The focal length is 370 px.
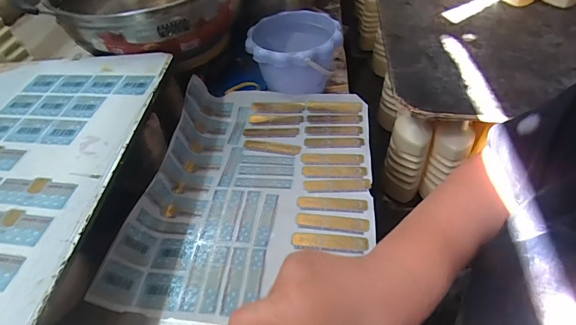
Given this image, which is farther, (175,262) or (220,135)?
(220,135)

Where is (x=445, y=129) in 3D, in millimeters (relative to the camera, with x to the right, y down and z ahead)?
(283, -59, 661)

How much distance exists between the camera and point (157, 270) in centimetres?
44.8

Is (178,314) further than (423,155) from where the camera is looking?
No

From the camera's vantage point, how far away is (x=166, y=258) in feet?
1.501

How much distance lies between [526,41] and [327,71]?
0.415 m

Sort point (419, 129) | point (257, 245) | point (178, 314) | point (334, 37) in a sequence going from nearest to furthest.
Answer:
point (178, 314), point (257, 245), point (334, 37), point (419, 129)

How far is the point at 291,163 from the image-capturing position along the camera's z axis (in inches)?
21.95

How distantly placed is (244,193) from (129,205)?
0.162 m

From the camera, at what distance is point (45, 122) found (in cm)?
46.5

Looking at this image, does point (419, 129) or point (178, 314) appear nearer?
point (178, 314)

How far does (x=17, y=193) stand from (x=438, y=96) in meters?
0.598

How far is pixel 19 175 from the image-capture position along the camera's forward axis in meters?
0.403

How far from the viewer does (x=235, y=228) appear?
481 millimetres

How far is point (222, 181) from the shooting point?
0.543 meters

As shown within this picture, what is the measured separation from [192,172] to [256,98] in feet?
0.590

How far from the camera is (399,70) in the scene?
663mm

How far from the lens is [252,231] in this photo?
476 mm

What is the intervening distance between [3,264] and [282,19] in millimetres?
531

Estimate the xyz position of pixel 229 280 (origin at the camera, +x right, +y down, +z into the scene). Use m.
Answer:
(-0.069, 0.139, 0.433)

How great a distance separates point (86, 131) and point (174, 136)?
12.3 cm

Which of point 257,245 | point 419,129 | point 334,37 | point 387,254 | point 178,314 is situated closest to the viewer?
point 387,254

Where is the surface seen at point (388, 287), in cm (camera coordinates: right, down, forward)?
(6.6, 8.2, 24.3)
